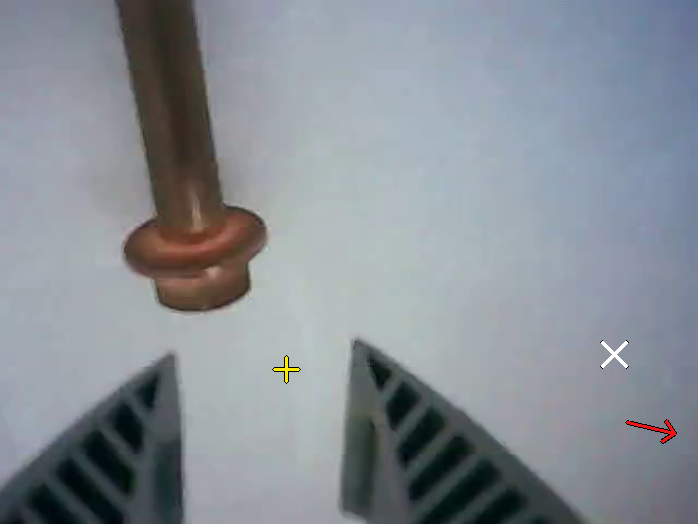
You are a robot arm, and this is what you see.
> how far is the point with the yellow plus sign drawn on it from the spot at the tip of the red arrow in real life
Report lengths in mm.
111 mm
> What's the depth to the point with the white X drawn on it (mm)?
150 mm
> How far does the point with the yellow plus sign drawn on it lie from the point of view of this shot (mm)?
154 mm
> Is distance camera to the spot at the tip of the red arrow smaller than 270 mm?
yes
